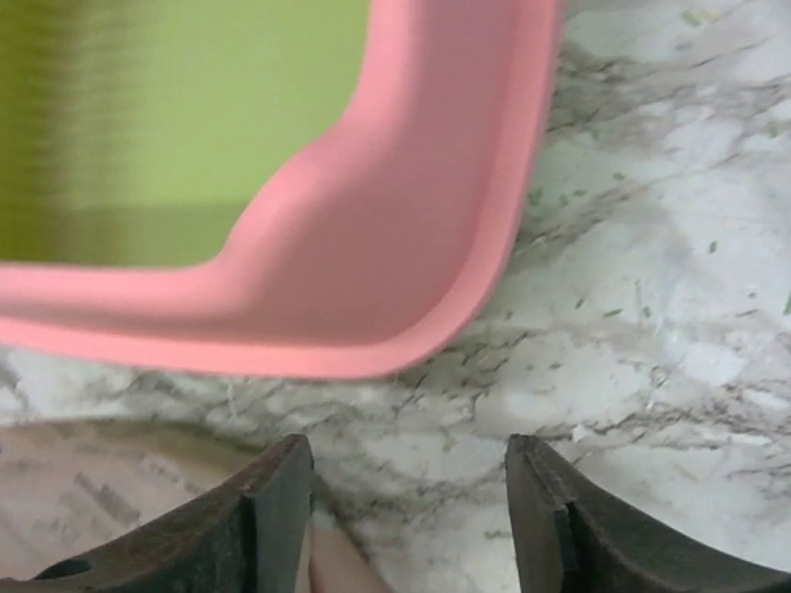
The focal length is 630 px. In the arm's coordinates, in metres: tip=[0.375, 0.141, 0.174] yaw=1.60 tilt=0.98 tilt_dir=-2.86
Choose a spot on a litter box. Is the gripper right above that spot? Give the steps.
Litter box: at (236, 179)
Spot straight below the gripper: (534, 423)
Offset right in the picture ≈ -0.163 m
Offset up in the picture ≈ 0.135 m
Picture right, in the arm's axes = (cos(yaw), sin(yaw)) = (cos(1.60), sin(1.60)) = (-0.029, 1.000)
Picture up, in the arm's axes = (-sin(yaw), cos(yaw)) = (-1.000, -0.029)
Move = offset right × picture right + offset up × picture up = -0.163 × (-0.029, 1.000) + 0.135 × (-1.000, -0.029) = (-0.130, -0.167) m
Goal = tip + move = (0.375, 0.141) + (-0.130, -0.167) = (0.245, -0.026) m
Distance to move = √((-0.130)² + (-0.167)²) = 0.212 m
Lined up (within 0.02 m)? 0.212 ≥ 0.02, so no
